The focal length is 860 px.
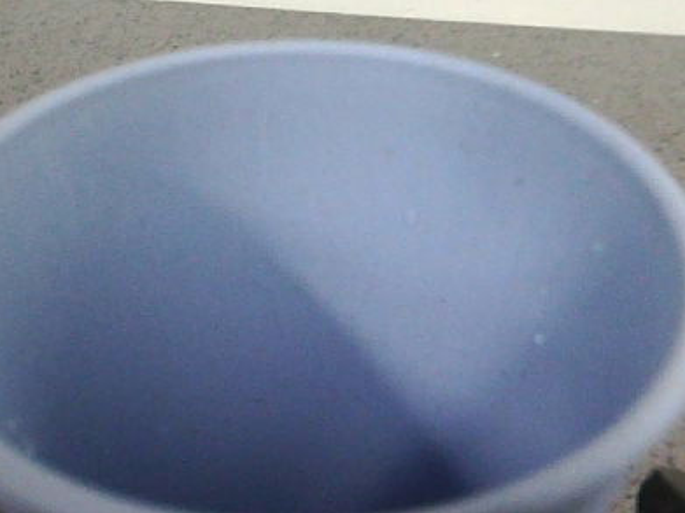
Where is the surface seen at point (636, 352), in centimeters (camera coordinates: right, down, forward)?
(3.1, 1.0, 9.0)

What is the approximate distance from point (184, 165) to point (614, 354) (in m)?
0.062

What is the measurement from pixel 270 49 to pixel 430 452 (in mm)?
70

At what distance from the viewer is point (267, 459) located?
153mm

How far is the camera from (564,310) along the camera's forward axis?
0.358 ft

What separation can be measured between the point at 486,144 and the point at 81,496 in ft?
0.243

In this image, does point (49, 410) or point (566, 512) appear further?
point (49, 410)

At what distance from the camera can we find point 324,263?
133mm

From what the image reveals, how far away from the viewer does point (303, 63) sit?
0.118 meters

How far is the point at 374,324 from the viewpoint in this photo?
0.137 m

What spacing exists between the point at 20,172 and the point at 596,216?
6.9 cm

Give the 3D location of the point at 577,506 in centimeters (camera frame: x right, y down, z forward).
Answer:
(1.8, 2.0, 6.7)

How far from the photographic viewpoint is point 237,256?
0.129 meters

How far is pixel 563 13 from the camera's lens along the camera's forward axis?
0.387 m

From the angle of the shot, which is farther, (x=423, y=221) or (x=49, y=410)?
(x=423, y=221)

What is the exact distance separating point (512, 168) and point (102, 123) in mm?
54

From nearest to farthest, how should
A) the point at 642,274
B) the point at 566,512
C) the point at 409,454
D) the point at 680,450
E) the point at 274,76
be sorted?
the point at 566,512, the point at 642,274, the point at 274,76, the point at 409,454, the point at 680,450

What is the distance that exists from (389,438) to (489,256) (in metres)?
0.043

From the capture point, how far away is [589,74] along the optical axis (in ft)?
1.159

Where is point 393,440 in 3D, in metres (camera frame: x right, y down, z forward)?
(0.009, 0.032, 0.147)

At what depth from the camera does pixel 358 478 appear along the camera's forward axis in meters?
0.155

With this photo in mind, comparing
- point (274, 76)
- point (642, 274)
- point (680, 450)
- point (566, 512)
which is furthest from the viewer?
point (680, 450)

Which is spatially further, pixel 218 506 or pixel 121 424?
pixel 218 506
